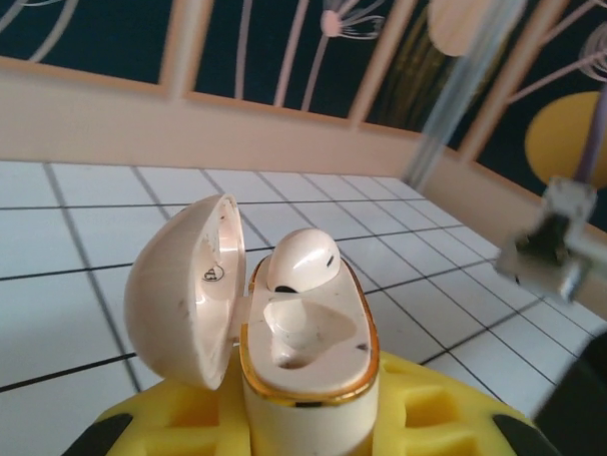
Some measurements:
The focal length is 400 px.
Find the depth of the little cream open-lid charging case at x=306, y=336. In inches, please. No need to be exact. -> Around 3 in
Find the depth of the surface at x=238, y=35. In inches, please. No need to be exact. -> Around 20 in
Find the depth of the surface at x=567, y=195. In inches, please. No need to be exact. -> Around 8 in
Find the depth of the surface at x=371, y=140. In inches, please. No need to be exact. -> Around 31 in
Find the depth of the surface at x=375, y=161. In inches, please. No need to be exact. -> Around 33 in
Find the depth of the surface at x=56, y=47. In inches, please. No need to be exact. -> Around 16 in
